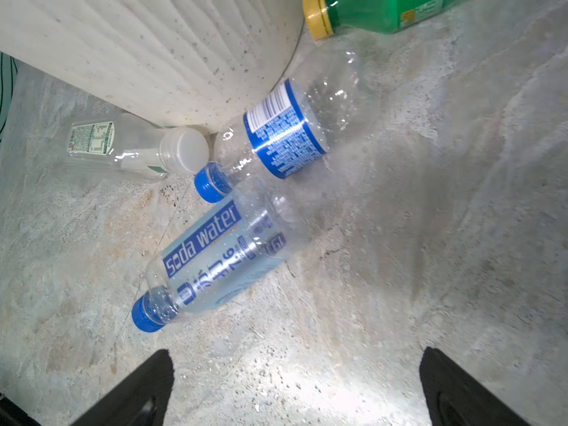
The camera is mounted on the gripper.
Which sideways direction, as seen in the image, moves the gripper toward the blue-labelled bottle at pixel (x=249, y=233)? left
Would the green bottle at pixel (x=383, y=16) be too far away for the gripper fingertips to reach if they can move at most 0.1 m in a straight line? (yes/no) yes
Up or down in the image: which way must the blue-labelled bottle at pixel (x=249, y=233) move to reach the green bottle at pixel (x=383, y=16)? up
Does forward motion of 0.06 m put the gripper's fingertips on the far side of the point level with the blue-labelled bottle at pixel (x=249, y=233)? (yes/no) no
